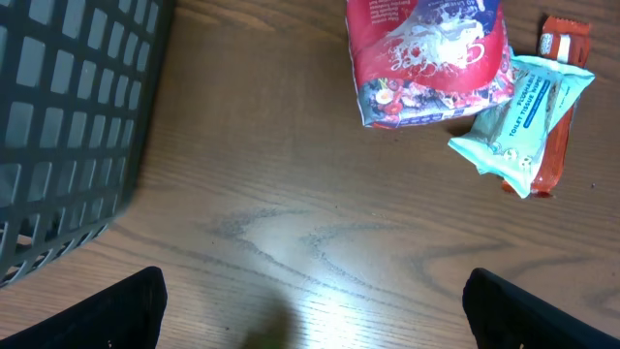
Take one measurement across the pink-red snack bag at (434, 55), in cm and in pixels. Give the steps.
Real size ≈ 13.2 cm
Edges: (354, 66), (507, 47)
Size in the image = √((507 − 354)² + (66 − 47)²) = 154 px
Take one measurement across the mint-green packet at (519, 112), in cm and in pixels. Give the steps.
Real size ≈ 11.6 cm
Edges: (486, 172), (549, 60)
Size in the image = √((549 − 486)² + (172 − 60)²) = 129 px
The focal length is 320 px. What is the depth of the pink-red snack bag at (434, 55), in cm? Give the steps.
Depth = focal length × real size / size in the image = 320 × 13.2 / 154 = 27.4 cm
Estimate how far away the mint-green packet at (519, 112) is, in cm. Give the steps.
Depth = focal length × real size / size in the image = 320 × 11.6 / 129 = 28.8 cm
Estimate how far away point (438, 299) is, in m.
0.337
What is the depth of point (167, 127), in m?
0.343
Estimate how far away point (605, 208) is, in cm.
32.1
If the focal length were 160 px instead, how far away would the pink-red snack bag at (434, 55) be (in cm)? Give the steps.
Depth = focal length × real size / size in the image = 160 × 13.2 / 154 = 13.7 cm
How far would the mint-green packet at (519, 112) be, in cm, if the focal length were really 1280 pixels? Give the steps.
Depth = focal length × real size / size in the image = 1280 × 11.6 / 129 = 115.1 cm
